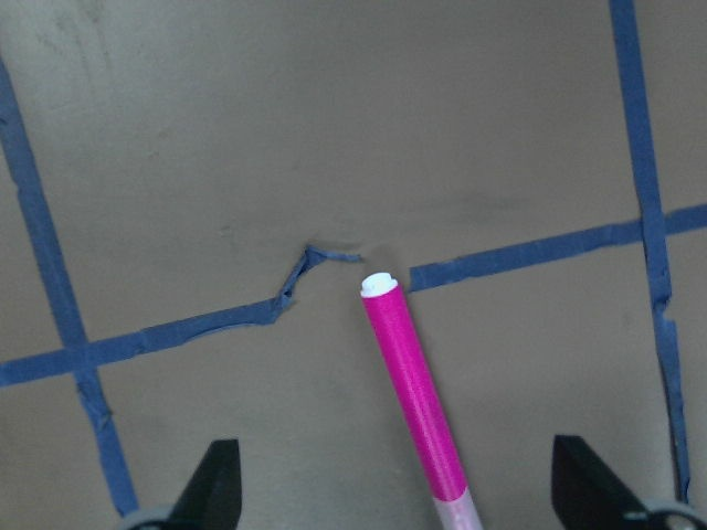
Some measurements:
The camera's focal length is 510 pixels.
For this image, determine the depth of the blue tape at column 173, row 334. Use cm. approx. 20.5 centimeters
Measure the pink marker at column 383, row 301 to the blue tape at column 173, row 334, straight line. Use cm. approx. 8.5 centimeters
